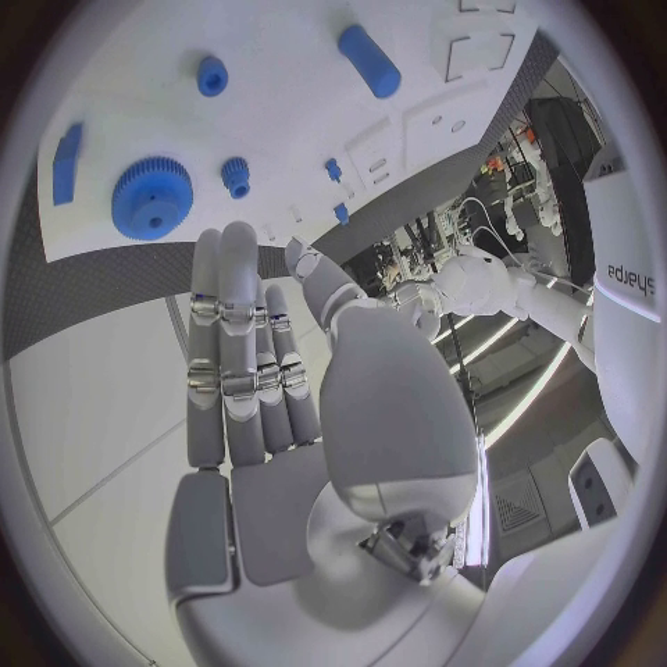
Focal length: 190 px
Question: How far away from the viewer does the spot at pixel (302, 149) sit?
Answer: approx. 138 mm

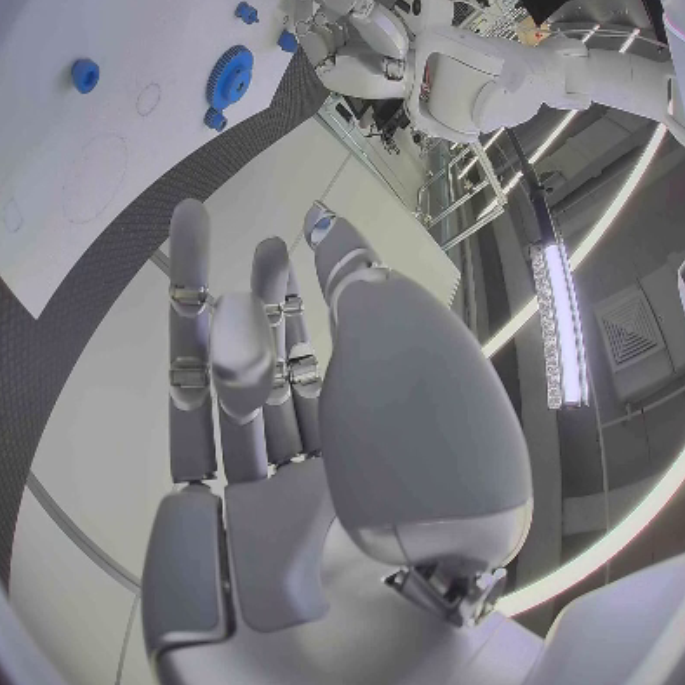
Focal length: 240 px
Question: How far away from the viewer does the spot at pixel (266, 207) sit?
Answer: approx. 1093 mm

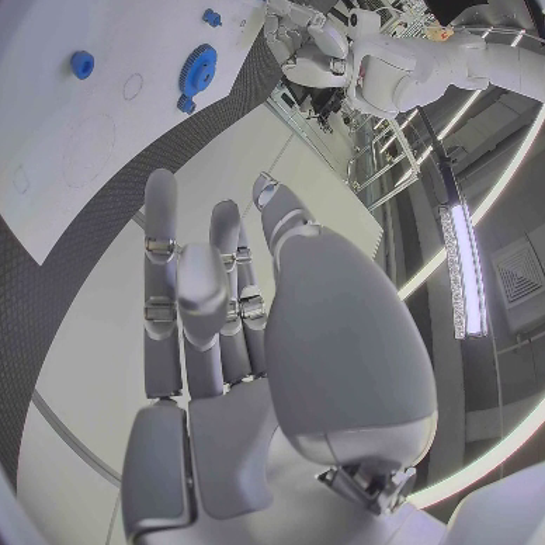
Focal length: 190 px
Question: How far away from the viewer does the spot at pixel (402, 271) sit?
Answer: approx. 2273 mm

